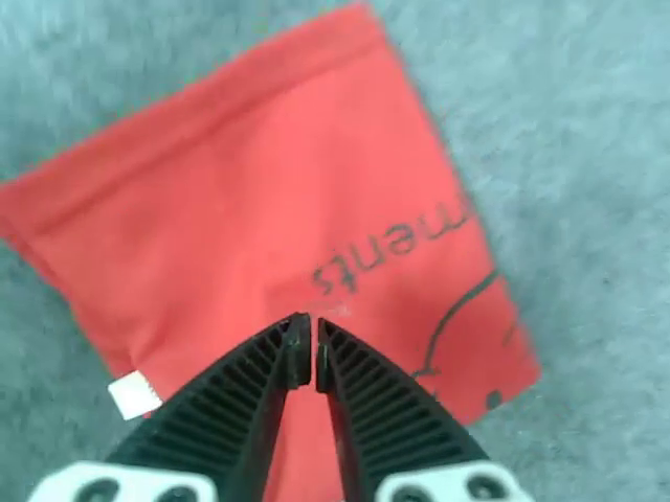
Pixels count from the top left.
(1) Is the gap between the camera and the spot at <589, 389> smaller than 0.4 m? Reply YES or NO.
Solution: YES.
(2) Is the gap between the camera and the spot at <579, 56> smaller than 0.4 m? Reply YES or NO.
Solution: YES.
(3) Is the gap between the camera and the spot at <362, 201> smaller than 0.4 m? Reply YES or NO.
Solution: YES.
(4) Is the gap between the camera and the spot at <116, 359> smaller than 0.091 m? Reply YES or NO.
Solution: NO.
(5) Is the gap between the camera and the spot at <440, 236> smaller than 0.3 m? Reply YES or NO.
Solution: YES.
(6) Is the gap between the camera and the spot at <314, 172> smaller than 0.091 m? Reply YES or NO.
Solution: NO.
